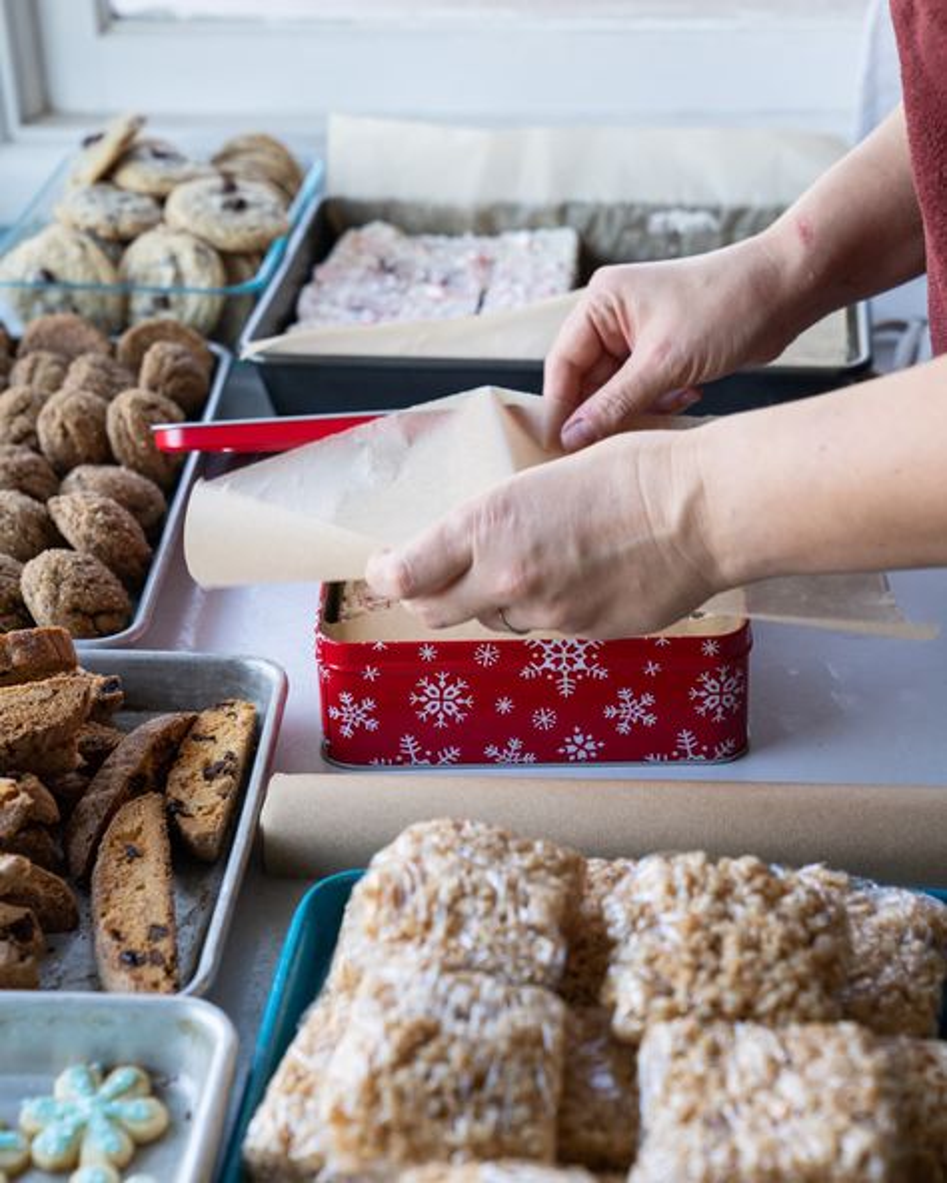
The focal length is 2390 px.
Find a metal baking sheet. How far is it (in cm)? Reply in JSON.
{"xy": [480, 370], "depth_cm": 123.1}
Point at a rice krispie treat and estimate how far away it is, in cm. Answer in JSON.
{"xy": [722, 944], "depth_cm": 81.1}
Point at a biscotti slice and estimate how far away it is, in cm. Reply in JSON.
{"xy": [136, 902], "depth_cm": 94.5}
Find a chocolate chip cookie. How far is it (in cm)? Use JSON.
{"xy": [228, 212], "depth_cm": 144.1}
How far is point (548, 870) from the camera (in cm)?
83.7
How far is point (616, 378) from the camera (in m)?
1.06
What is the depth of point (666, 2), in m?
1.67
